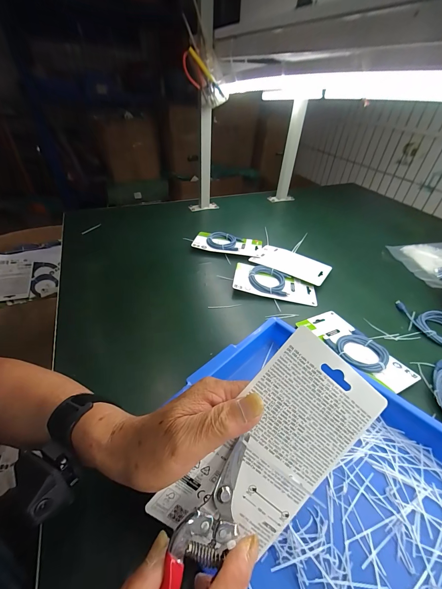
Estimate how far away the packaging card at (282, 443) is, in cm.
19.5
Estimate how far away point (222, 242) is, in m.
0.673
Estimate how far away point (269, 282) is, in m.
0.549
